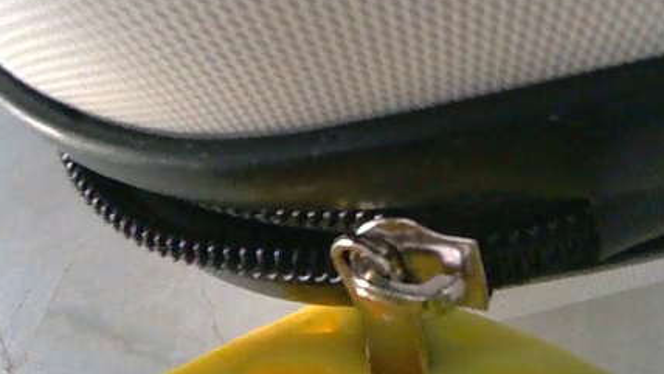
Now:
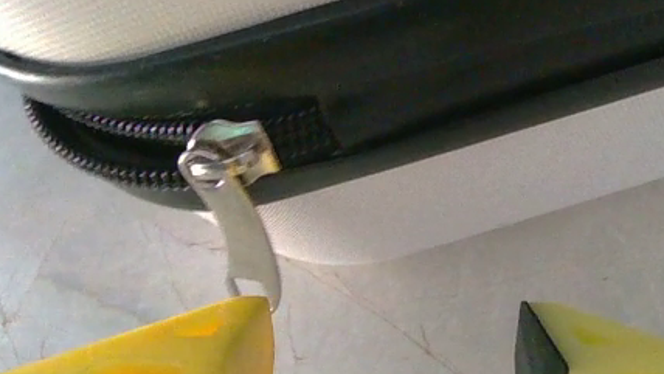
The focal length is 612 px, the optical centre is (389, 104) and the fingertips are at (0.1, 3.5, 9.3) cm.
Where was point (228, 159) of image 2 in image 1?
[413, 283]
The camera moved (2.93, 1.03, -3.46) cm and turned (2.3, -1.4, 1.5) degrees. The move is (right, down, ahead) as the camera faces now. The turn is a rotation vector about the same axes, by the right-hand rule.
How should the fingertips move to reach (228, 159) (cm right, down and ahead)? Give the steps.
In image 1: (413, 283)
Lens distortion: small
With the camera's turn undone = (413, 283) rotated by (-2.3, 1.4, -1.5) degrees = (433, 309)
Shift in x = 433 - 228 = 205 px
Pixels from centre = 433 - 389 = 44 px
Depth = (focal length · move right - pixels from centre · move ahead) / shift = (612 · 2.93 - 44 · (-3.46)) / 205 = (1793.16 - (-152.24)) / 205 = 1945.4 / 205 = 9.5 cm
Right of the camera = (x - centre x) · depth / focal length = (228 - 389) · 9.5 / 612 = -2.5 cm
Down from the camera = (y - centre y) · depth / focal length = (159 - 104) · 9.5 / 612 = 0.9 cm
From the fingertips = (right, down, depth) - fingertips = (-2.5, 0.9, 9.5) - (0.1, 3.5, 9.3) = (-2.6, -2.6, 0.2) cm
Would the fingertips close on that exact spot? no
